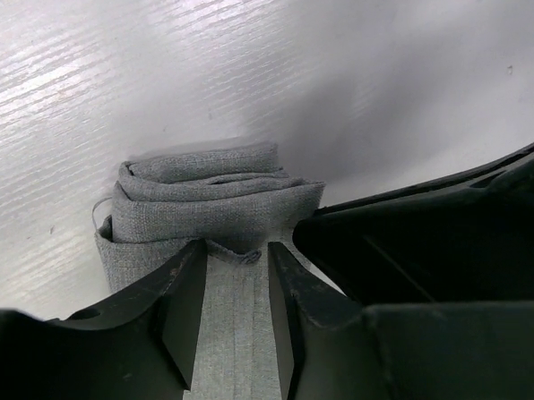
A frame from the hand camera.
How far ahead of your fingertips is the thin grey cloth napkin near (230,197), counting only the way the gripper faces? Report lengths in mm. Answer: 16 mm
